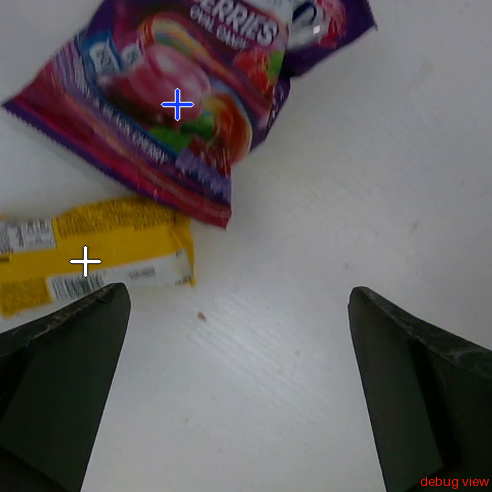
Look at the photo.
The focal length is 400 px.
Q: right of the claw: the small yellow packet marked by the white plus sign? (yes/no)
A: no
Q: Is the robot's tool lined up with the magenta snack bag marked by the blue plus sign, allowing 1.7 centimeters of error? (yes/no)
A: no
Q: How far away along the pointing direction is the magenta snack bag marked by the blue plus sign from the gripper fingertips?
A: The magenta snack bag marked by the blue plus sign: 9.6 centimeters.
